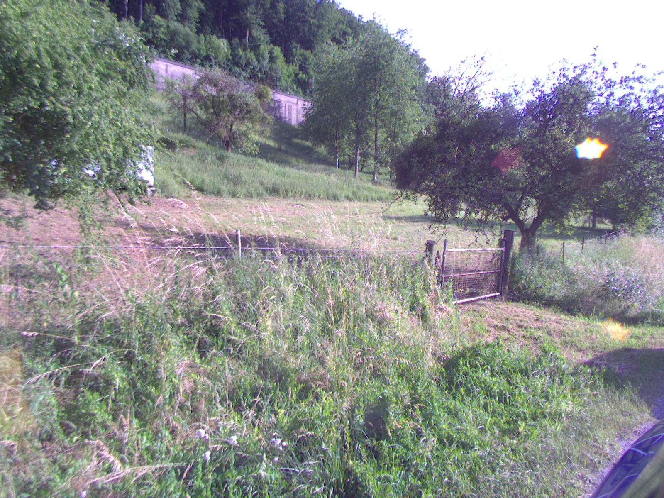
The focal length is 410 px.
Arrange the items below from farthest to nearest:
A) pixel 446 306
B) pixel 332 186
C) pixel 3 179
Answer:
pixel 332 186
pixel 3 179
pixel 446 306

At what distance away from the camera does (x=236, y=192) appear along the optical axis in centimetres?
2752

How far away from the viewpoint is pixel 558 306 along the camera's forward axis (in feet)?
32.2

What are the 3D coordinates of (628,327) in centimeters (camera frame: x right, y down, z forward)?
(529, 135, 766)

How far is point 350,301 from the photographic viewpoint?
5.47 metres

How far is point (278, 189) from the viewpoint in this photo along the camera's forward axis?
3008 centimetres

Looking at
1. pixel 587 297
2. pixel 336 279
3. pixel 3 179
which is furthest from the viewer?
pixel 587 297

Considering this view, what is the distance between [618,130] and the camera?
39.7ft

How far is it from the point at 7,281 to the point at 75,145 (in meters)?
2.72

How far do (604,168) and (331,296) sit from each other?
9629mm

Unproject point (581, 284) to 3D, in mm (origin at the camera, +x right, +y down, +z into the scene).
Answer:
(5965, 811, 10221)

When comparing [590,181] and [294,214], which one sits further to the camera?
[294,214]

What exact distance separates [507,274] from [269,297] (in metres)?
7.70

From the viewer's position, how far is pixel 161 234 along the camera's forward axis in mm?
12535

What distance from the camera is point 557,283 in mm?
11129

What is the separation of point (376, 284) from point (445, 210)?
29.5 ft

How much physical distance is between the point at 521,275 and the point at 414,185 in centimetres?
724

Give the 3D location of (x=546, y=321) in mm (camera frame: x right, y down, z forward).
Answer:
(3979, 1296, 7888)

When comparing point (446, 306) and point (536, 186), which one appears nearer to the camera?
point (446, 306)

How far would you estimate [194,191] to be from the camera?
85.7 feet

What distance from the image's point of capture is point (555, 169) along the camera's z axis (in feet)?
45.0

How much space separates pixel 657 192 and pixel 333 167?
44469 mm

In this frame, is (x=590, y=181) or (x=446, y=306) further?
(x=590, y=181)
